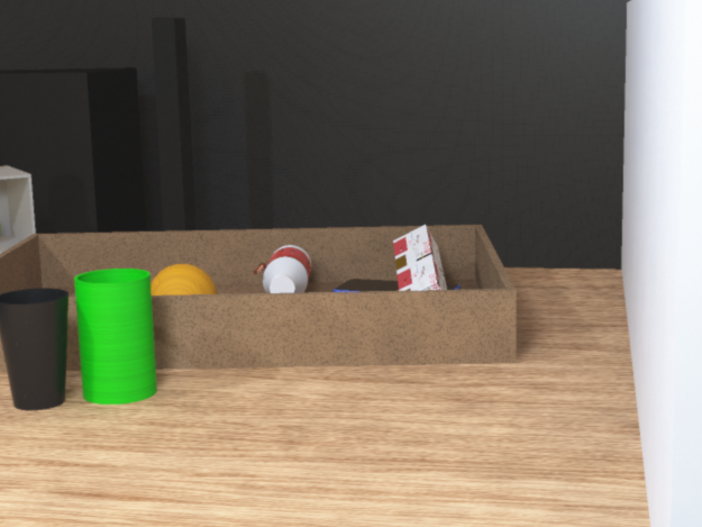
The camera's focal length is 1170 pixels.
Q: Which is nearest the camera out of the bottle @ <288, 271> and the cup @ <34, 345>? Answer in a sentence.
A: The nearer to the camera, of the bottle @ <288, 271> and the cup @ <34, 345>, is the cup.
Q: Which is nearest the camera out of the mug @ <116, 335> and the box @ <418, 262>? Answer in a sentence.
A: The nearer to the camera, of the mug @ <116, 335> and the box @ <418, 262>, is the mug.
Q: Which is nearest the camera out of the spot at <166, 260> and the spot at <120, 450>? Answer in a sentence.
A: The nearer to the camera, of the spot at <166, 260> and the spot at <120, 450>, is the spot at <120, 450>.
Q: Which is nearest the camera out of the spot at <225, 397> and the spot at <448, 474>? Answer in a sentence.
A: The nearer to the camera, of the spot at <225, 397> and the spot at <448, 474>, is the spot at <448, 474>.
Q: Which is nearest the camera out of the spot at <180, 272> and the spot at <401, 396>? Answer in a sentence.
A: The nearer to the camera, of the spot at <180, 272> and the spot at <401, 396>, is the spot at <401, 396>.
